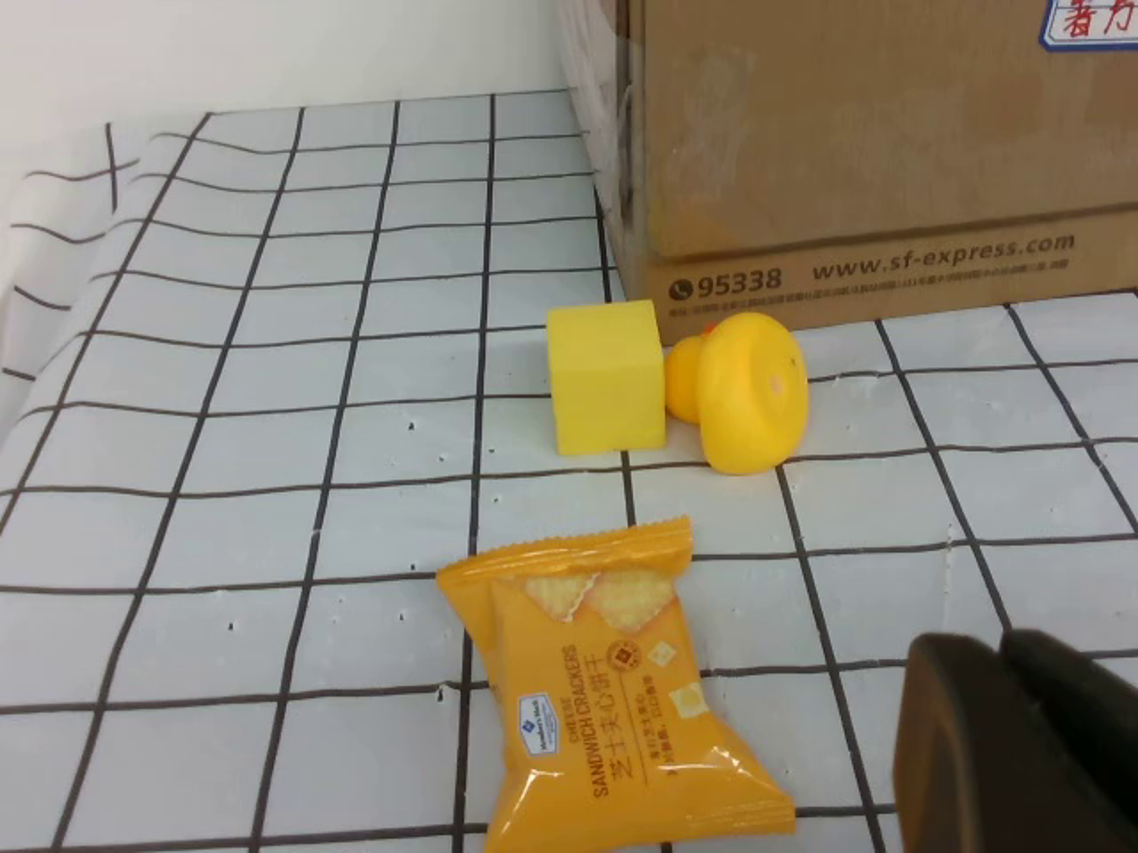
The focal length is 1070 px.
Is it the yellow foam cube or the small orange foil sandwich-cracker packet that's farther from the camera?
The yellow foam cube

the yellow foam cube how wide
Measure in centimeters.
3.6 cm

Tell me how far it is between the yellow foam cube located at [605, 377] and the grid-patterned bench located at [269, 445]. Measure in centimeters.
11.8 cm

